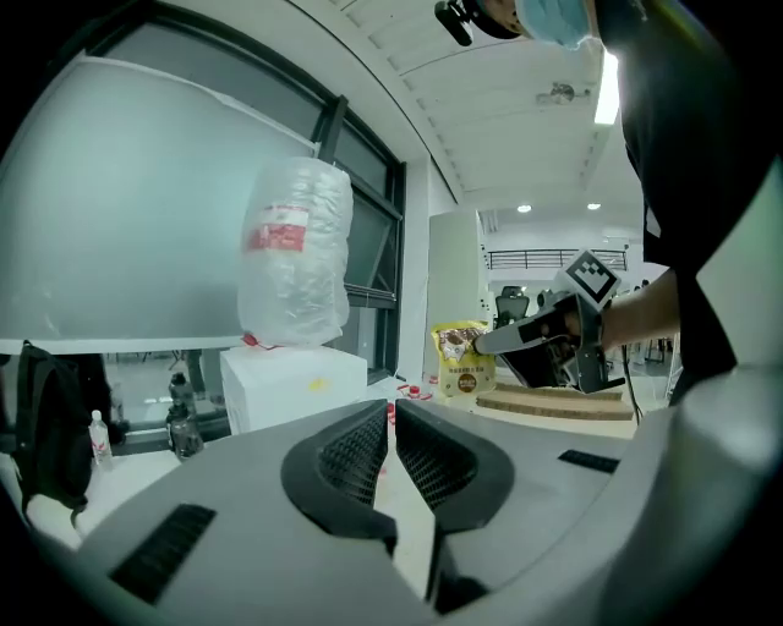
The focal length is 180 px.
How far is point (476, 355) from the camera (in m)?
0.213
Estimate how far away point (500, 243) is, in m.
6.256
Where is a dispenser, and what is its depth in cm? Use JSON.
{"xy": [289, 389], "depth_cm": 30.2}
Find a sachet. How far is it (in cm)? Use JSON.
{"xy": [461, 360], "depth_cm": 21.4}
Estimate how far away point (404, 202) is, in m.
1.752
